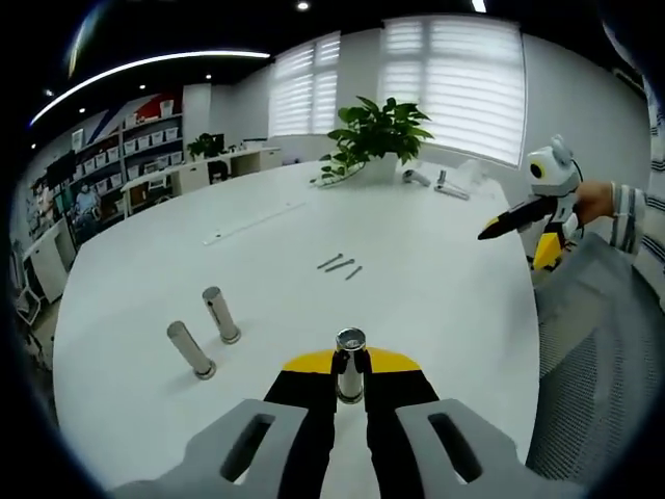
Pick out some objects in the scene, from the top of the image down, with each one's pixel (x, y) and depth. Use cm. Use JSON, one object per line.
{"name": "white window blind", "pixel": [302, 92], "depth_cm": 280.6}
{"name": "green potted plant", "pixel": [374, 137], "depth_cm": 73.1}

